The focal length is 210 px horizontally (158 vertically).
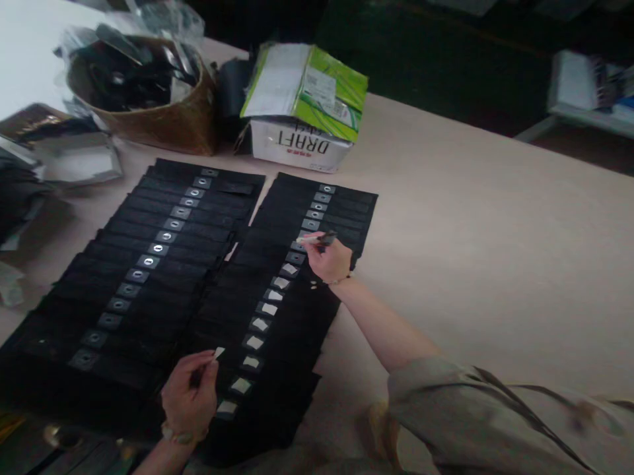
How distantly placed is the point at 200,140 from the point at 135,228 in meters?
0.300

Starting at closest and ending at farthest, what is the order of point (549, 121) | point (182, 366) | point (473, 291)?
1. point (182, 366)
2. point (473, 291)
3. point (549, 121)

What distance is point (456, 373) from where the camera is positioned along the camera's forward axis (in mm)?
279

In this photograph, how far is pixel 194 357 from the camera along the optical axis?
307 mm

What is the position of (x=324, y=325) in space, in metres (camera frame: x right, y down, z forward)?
(0.014, 0.242, 0.440)

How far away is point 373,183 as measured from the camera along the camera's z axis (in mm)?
577

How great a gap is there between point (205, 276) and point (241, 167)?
1.183 ft

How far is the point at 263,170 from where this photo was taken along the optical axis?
1.705 feet

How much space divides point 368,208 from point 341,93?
0.338 metres

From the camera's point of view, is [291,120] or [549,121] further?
[549,121]

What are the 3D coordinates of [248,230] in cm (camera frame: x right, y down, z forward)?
(-15.6, -2.3, 46.1)

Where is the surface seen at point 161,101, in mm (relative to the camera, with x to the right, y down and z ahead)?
(-304, -356, 375)

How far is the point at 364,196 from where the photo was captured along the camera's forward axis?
1.834 ft

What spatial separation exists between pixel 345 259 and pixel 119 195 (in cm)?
53.2

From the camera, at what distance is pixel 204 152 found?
0.488 meters

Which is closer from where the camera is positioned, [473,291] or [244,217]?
[244,217]

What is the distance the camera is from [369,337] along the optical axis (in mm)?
352

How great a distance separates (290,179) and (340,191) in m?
0.135

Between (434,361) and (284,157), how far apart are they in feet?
1.857

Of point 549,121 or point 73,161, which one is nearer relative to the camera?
point 73,161

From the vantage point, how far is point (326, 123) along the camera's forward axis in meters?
0.409

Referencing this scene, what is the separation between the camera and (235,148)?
0.490 m

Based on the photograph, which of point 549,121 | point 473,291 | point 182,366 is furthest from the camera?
point 549,121
